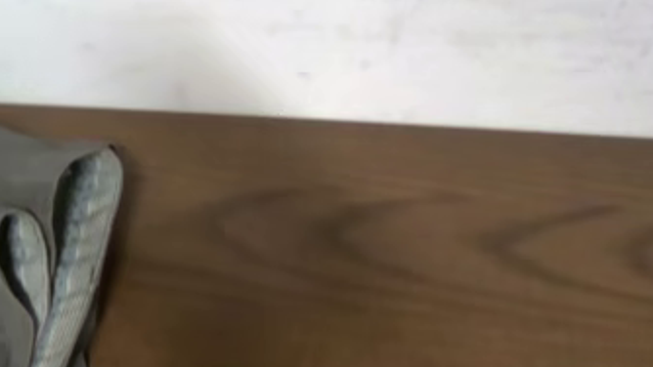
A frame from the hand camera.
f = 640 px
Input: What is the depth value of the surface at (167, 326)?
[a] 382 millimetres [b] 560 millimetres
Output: a
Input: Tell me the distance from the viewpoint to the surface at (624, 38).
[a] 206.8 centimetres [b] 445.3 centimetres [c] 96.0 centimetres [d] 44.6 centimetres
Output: d
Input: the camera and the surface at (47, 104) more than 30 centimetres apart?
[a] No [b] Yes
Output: b
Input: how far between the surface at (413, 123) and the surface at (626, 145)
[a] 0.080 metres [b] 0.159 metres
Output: b
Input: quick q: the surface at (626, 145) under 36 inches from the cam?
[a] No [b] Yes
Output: b
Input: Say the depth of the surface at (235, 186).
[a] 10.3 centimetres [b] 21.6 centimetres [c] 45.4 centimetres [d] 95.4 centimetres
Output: c
